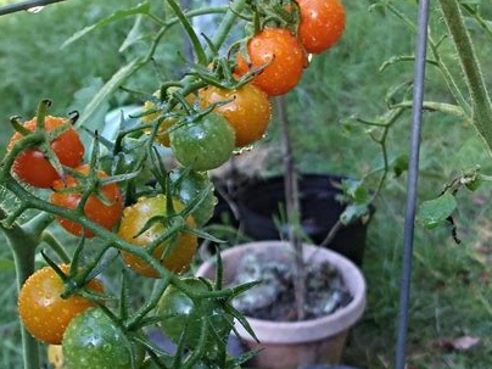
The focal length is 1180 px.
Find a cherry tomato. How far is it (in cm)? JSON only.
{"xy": [50, 305], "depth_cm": 38.5}
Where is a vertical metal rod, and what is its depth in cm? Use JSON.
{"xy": [411, 231], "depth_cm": 41.4}
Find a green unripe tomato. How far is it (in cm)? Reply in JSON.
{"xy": [100, 350], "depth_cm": 36.7}
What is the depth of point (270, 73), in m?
0.41
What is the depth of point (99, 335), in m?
0.37
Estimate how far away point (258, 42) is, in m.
0.41
